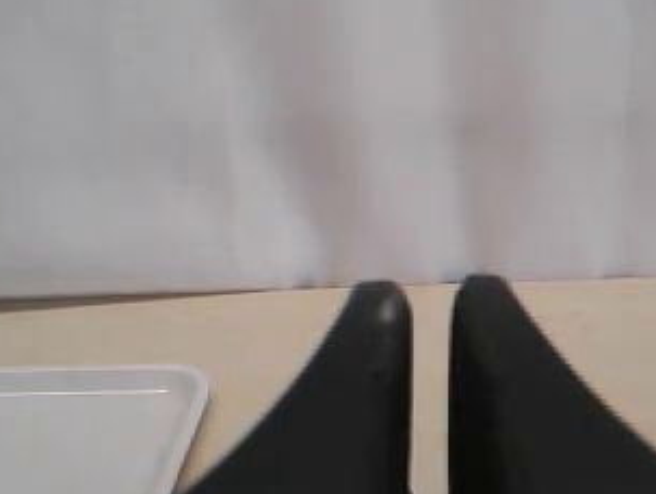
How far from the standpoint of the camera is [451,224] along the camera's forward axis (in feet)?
2.319

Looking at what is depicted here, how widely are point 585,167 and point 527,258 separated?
75 mm

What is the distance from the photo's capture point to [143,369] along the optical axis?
0.624 m

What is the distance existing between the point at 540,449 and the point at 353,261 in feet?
2.093

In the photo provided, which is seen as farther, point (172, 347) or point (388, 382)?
point (172, 347)

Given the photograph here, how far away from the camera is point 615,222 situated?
70.6 centimetres

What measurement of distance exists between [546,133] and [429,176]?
3.18 inches

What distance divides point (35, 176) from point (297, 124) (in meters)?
0.169

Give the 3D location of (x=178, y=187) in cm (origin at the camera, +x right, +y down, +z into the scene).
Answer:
(-9.6, -3.9, 69.4)

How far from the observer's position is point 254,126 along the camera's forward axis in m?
0.676

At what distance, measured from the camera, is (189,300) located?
721mm

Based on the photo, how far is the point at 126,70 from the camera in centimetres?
66.0

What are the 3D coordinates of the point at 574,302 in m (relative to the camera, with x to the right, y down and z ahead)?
(0.160, 0.036, 0.694)

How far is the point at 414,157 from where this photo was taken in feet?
2.248

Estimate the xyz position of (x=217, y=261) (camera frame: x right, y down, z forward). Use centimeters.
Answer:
(-7.3, 0.9, 71.7)

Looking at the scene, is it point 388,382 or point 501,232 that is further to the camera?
point 501,232

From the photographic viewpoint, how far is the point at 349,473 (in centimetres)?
7.8

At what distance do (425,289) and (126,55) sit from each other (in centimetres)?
25.0

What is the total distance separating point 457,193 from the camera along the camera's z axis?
697 mm

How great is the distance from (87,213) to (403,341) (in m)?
0.621

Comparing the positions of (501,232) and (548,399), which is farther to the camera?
(501,232)
